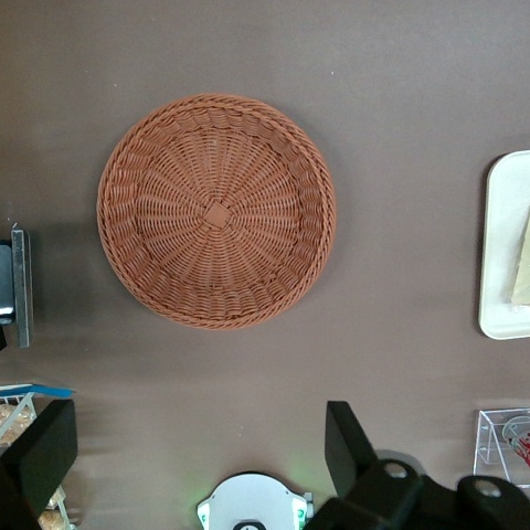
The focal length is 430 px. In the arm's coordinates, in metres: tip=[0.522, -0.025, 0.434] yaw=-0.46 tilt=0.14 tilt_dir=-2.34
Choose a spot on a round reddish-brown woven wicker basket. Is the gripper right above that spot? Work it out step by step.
Round reddish-brown woven wicker basket: pixel (216, 203)
Where the gripper would land: (238, 216)
Error right in the image: about -0.027 m
Error up in the image: about 0.017 m
Image right, in the arm's axes = (cos(yaw), sin(yaw)) = (cos(-0.46), sin(-0.46)) = (0.896, -0.444)
Image up, in the arm's axes = (-sin(yaw), cos(yaw)) = (0.444, 0.896)
Move = error right * image right + error up * image up = -0.027 * (0.896, -0.444) + 0.017 * (0.444, 0.896) = (-0.017, 0.027) m
Target = tip + move = (0.522, -0.025) + (-0.017, 0.027) = (0.505, 0.002) m
Distance to move = sqrt((-0.017)^2 + 0.027^2) = 0.032 m
Lined up (within 0.02 m)? 0.032 >= 0.02, so no
